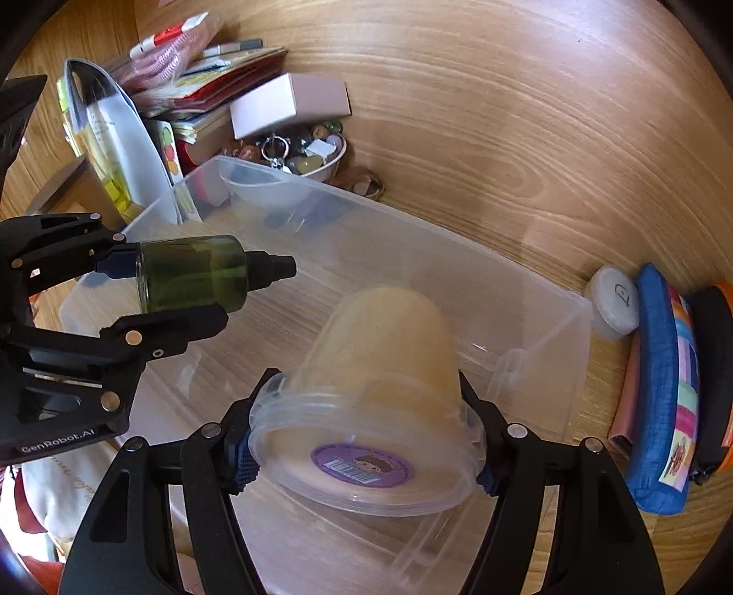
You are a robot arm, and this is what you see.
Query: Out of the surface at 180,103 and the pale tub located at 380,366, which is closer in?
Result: pale tub located at 380,366
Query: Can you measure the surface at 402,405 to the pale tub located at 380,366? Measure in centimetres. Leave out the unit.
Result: 1.4
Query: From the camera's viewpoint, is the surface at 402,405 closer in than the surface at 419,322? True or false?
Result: true
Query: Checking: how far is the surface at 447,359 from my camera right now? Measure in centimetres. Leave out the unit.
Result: 8.7
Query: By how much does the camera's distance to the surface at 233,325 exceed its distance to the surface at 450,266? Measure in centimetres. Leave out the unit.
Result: 4.1
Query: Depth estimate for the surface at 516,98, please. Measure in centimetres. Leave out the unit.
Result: 13.8
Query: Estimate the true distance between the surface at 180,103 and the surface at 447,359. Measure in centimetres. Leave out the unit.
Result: 23.8
